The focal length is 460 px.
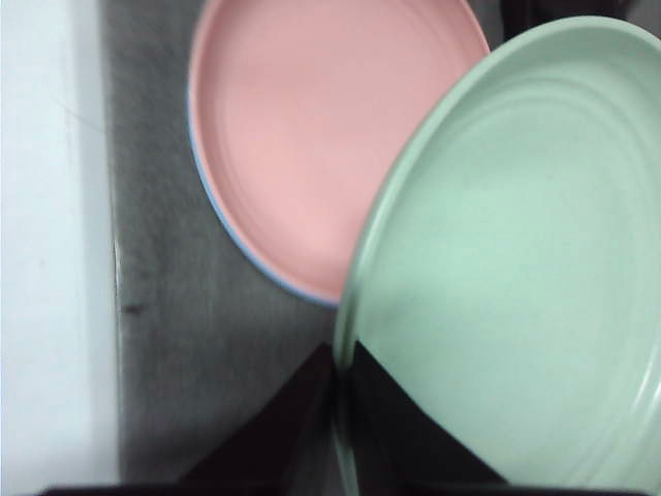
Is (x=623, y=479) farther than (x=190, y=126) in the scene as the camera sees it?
No

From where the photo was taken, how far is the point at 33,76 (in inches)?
8.44

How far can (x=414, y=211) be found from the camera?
0.443 feet

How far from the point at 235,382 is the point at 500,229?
6.81 inches

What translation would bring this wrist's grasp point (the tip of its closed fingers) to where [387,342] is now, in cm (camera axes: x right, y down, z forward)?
(1.3, -0.2, 1.3)

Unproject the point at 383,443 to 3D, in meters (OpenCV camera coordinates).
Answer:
(0.007, 0.032, 0.075)

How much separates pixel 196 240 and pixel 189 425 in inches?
3.86

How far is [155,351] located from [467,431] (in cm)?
15.9

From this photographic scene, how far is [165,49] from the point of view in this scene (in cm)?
24.0

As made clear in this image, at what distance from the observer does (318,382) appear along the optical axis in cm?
9.7

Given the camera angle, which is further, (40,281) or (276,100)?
(276,100)

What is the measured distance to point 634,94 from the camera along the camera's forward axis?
0.164 m

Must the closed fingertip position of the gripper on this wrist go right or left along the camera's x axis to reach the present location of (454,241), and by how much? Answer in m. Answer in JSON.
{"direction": "right", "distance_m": 0.035}

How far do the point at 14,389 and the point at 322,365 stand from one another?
18.3cm

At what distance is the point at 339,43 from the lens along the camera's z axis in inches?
11.23

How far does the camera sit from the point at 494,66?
0.114 meters

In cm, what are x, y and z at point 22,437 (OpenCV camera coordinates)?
(-14.6, 8.8, 21.4)

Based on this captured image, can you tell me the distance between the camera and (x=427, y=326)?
0.473 feet

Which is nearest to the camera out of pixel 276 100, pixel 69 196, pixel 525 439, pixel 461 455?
pixel 461 455

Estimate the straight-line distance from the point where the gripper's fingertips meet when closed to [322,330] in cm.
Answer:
16.3

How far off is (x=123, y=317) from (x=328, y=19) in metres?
0.206

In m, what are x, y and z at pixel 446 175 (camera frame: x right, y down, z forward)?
(0.032, -0.021, 0.138)

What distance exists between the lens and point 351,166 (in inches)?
11.40

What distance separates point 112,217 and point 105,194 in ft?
0.037

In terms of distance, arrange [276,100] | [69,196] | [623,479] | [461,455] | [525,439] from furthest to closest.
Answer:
[276,100] → [69,196] → [623,479] → [525,439] → [461,455]

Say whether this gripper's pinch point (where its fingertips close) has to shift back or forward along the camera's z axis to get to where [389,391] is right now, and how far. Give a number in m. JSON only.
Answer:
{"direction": "back", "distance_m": 0.030}

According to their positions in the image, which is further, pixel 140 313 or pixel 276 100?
pixel 276 100
